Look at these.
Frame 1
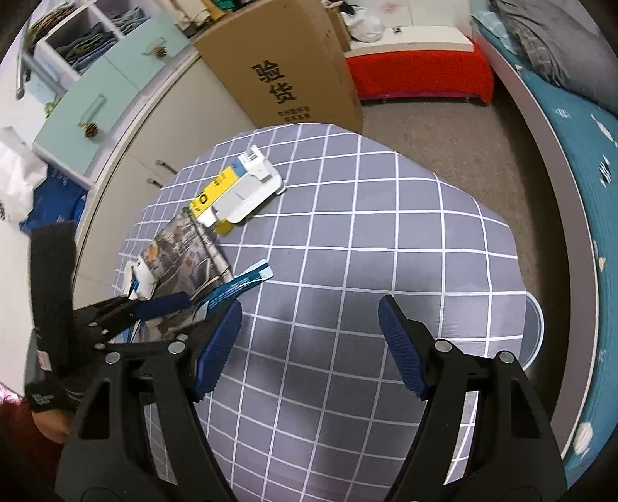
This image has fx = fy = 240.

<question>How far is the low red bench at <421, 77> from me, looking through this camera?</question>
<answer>35.8 inches</answer>
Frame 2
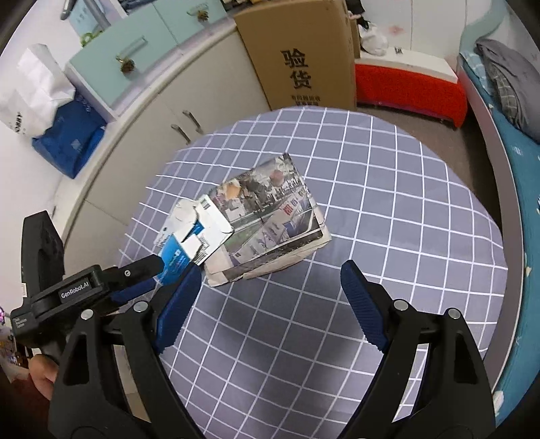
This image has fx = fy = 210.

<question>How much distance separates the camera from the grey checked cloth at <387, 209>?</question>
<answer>8.2 inches</answer>
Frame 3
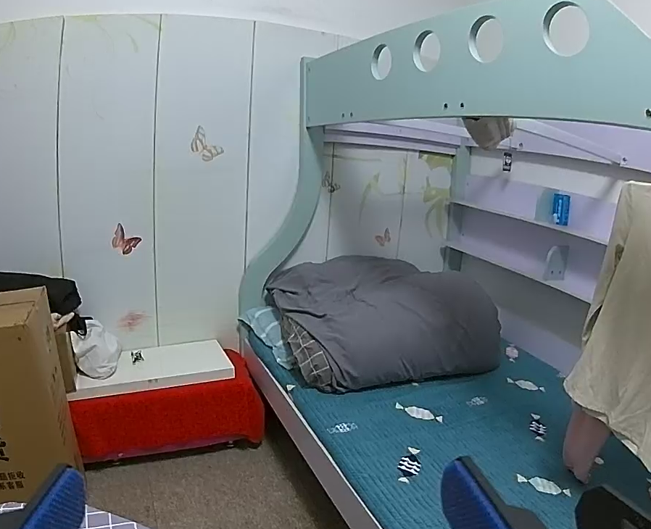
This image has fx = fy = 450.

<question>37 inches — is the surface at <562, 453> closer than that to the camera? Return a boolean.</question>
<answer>false</answer>
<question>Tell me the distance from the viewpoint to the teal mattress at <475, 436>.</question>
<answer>50.9 inches</answer>
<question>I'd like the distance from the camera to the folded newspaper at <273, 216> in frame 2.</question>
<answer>8.5 inches</answer>
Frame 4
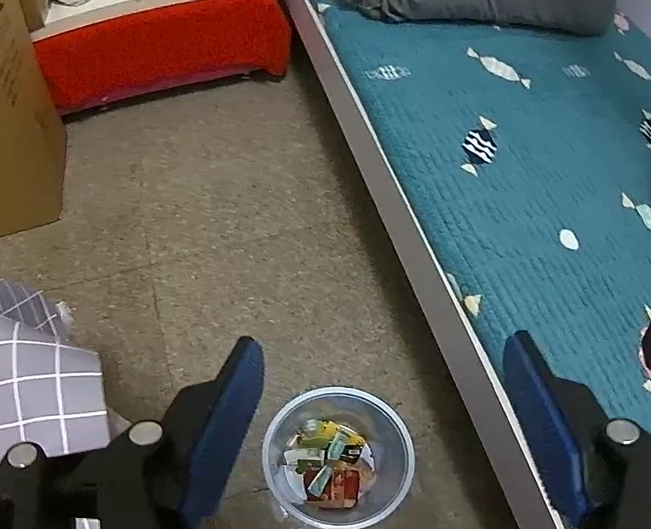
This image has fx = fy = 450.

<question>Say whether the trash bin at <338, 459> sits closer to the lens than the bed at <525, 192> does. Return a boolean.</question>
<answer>false</answer>
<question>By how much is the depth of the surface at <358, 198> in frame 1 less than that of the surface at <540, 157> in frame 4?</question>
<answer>23.6 inches</answer>
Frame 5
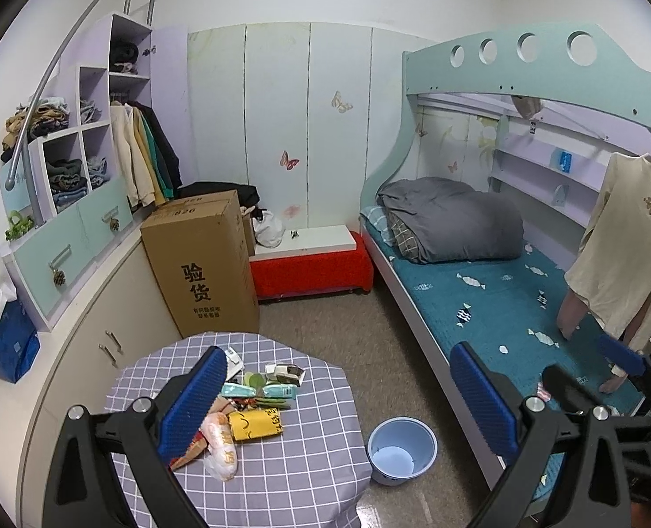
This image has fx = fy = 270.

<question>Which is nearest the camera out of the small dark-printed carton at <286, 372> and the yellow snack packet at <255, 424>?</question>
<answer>the yellow snack packet</answer>
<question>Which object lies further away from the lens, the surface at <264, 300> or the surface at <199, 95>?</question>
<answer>the surface at <264, 300></answer>
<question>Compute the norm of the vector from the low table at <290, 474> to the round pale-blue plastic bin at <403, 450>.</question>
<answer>32.2 inches</answer>
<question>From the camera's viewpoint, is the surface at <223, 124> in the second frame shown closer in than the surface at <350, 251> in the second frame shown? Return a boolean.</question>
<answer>false</answer>
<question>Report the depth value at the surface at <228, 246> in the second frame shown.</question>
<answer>8.6 inches</answer>
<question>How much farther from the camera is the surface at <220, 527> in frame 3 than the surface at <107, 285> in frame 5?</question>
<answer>21.6 inches</answer>
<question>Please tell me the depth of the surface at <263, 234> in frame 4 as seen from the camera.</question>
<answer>46.2 inches</answer>
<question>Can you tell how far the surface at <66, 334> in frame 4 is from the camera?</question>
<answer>22.6 inches</answer>
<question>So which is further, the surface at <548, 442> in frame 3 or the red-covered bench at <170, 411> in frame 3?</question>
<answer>the red-covered bench at <170, 411> in frame 3</answer>
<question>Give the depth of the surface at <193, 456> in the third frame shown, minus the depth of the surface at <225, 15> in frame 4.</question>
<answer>22.0 inches</answer>
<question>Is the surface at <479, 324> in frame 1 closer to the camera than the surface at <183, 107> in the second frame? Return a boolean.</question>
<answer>true</answer>
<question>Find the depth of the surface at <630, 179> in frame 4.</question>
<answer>31.6 inches</answer>
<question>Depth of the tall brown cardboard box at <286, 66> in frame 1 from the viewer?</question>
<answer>28.1 inches</answer>
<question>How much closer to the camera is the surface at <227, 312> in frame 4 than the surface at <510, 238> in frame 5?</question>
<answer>11.6 inches</answer>
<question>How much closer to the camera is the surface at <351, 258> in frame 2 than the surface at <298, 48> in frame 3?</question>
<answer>65.1 inches</answer>
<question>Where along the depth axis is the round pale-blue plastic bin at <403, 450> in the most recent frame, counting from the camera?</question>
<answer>36.4 inches</answer>
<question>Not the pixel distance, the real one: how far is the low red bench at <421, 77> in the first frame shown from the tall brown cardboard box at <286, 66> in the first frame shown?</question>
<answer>27.6 inches</answer>
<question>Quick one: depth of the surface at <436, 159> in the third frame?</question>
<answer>89.7 inches</answer>
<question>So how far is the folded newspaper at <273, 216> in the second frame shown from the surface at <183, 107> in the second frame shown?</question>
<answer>24.0 inches</answer>
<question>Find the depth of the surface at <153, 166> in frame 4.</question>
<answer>49.2 inches</answer>
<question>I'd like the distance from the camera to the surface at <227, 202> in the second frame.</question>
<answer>8.9 inches</answer>
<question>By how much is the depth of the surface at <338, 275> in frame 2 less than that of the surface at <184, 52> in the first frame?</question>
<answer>19.0 inches</answer>
